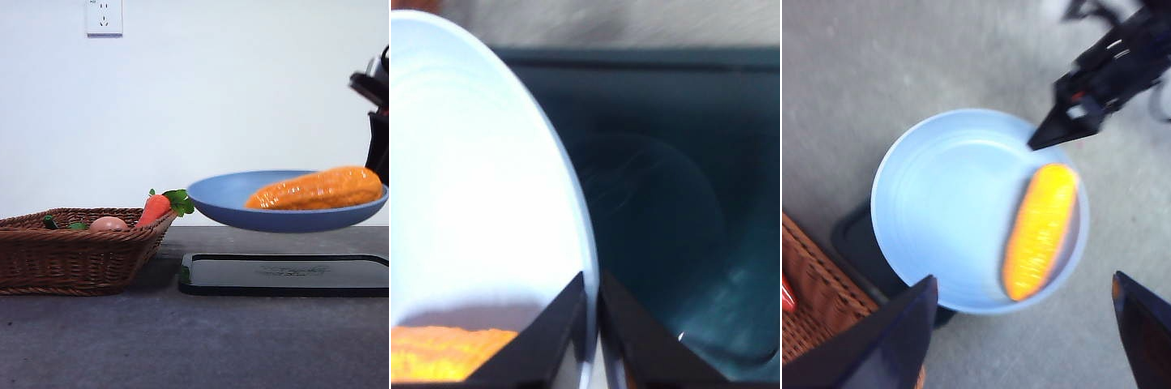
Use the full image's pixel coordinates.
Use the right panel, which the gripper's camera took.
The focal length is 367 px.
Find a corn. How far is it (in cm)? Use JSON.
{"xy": [1040, 230], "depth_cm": 37.1}
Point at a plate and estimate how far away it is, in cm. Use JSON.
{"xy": [947, 203], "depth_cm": 39.5}
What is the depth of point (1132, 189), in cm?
52.7
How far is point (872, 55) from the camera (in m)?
0.58
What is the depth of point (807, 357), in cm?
7.6
